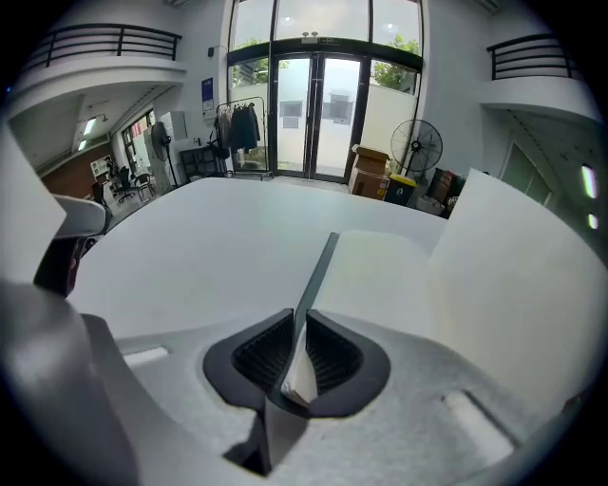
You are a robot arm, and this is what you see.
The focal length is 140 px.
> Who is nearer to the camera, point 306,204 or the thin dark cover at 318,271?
thin dark cover at 318,271
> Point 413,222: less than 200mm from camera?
No
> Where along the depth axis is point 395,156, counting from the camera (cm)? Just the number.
213.3
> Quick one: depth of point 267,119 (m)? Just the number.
2.226
